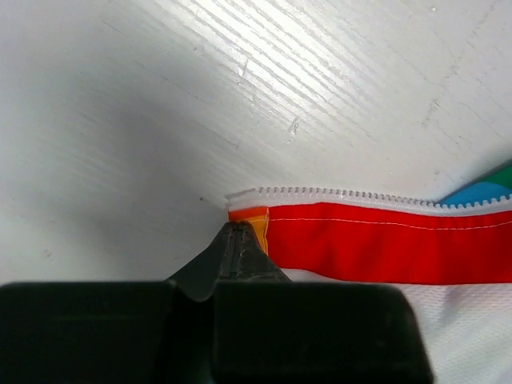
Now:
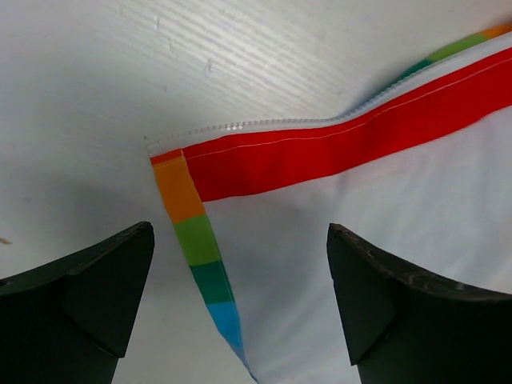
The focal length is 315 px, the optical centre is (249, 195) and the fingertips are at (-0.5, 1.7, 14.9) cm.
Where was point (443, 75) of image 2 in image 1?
out of view
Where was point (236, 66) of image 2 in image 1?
[326, 129]
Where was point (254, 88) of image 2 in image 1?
[342, 156]
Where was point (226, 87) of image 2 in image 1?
[311, 151]
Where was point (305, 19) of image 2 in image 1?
[420, 84]
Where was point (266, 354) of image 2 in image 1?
out of view
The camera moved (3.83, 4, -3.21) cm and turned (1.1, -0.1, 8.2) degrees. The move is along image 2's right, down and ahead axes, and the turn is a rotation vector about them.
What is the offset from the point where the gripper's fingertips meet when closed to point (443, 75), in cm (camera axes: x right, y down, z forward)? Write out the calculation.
In image 1: out of view, so can't triangulate
Depth by eye ≈ 17.3 cm
Right of the camera ≈ 10.8 cm
Down from the camera ≈ -6.7 cm
Offset = (right, down, depth) - fingertips = (10.8, -6.7, 17.3) - (-0.5, 1.7, 14.9) = (11.3, -8.4, 2.4) cm
Between the fingers? no
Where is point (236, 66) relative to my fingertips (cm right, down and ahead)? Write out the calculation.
In image 1: (326, 129)
Lens distortion: small
Without the rotation = (326, 129) rotated by (-1.1, 0.1, -8.2) degrees = (317, 125)
Parallax in x = 317 - 236 = 81 px
Pixels from centre = 317 - 249 = 68 px
Depth = (focal length * move right - pixels from centre * move ahead) / parallax = (315 * 3.83 - 68 * (-3.21)) / 81 = (1206.45 - (-218.28)) / 81 = 1424.73 / 81 = 17.6 cm
Right of the camera = (x - centre x) * depth / focal length = (236 - 249) * 17.6 / 315 = -0.7 cm
Down from the camera = (y - centre y) * depth / focal length = (66 - 195) * 17.6 / 315 = -7.2 cm
Offset = (right, down, depth) - fingertips = (-0.7, -7.2, 17.6) - (-0.5, 1.7, 14.9) = (-0.2, -8.9, 2.7) cm
Between the fingers? no
